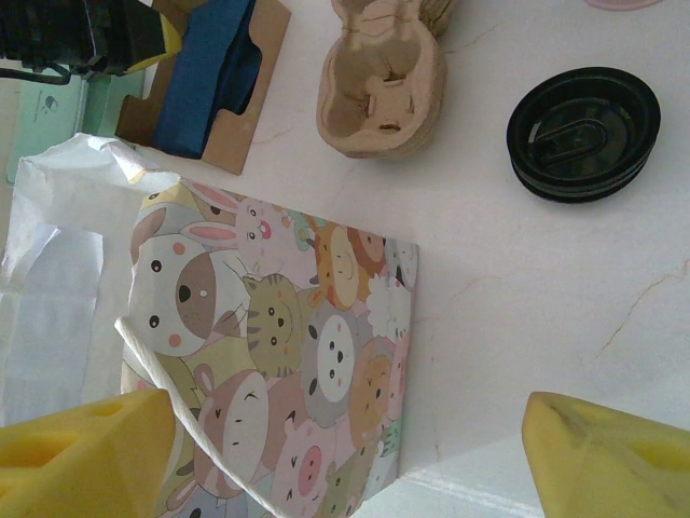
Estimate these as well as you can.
Operator: Suppose wrapping paper unrolled sideways across the frame reached the brown pulp cup carrier at <384, 69> first and the black lid at <583, 130> second. Which edge, right or left, did it start at?
Robot: Left
Operator: If the black lid at <583, 130> is the target, is a rightward correction in the camera view the wrong move?
Robot: No
